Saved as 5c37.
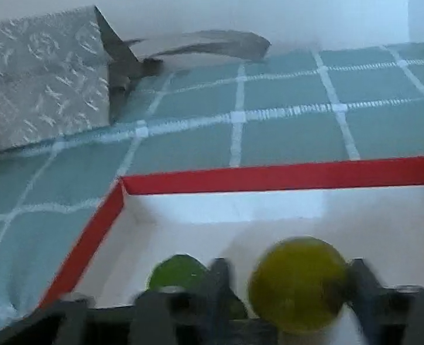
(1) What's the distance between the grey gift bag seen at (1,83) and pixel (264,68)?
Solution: 28.9 centimetres.
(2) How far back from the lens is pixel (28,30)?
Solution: 38.3 centimetres.
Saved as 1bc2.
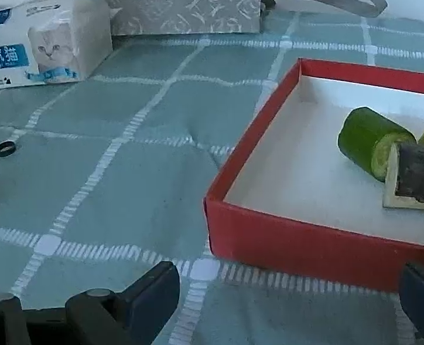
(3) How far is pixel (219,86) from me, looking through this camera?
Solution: 36.7 centimetres.
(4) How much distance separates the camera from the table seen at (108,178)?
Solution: 26.4 centimetres.
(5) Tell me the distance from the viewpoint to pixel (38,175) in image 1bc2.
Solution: 27.3 centimetres.
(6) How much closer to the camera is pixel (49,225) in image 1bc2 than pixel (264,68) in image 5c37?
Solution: 25.6 centimetres.
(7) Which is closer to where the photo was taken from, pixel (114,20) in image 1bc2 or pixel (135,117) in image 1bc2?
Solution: Pixel (135,117) in image 1bc2.
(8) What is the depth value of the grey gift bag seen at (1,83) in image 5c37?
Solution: 40.5 centimetres.
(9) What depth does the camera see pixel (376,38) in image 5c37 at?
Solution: 65.0 centimetres.
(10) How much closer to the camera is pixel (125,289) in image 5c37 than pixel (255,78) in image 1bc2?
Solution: 14.5 centimetres.
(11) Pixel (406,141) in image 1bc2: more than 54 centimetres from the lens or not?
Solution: Nope.
